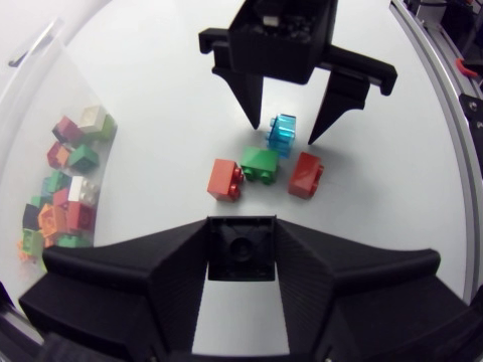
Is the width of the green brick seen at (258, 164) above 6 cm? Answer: No
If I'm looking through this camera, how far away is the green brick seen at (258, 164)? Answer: About 19.7 cm
